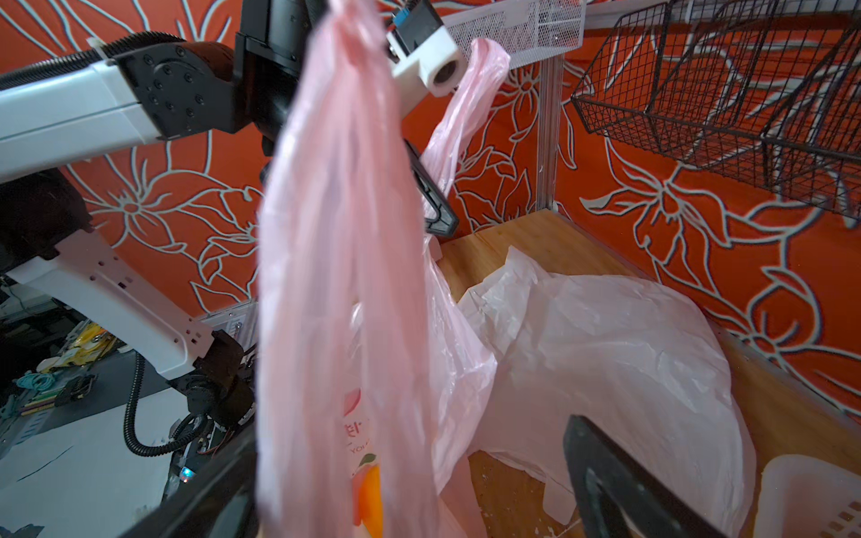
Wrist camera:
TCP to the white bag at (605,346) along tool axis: 28.2 centimetres
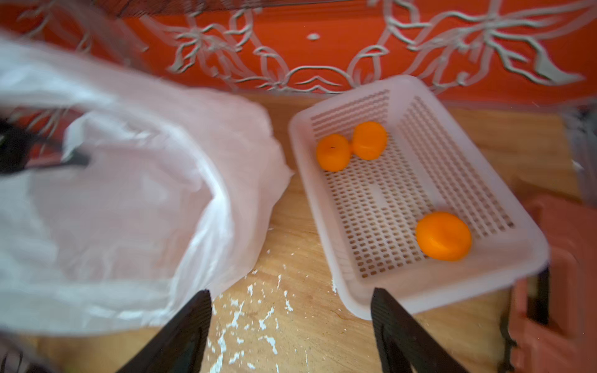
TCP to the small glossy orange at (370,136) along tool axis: 34.9 centimetres
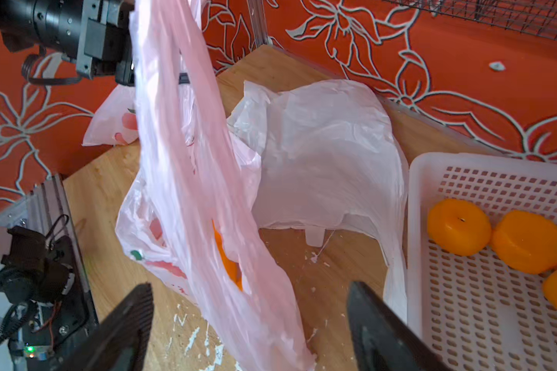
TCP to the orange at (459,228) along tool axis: 21.9 centimetres
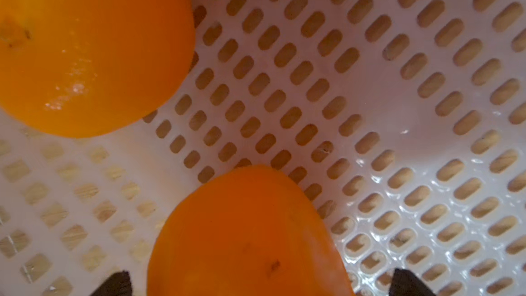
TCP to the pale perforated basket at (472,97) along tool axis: 4.5 centimetres
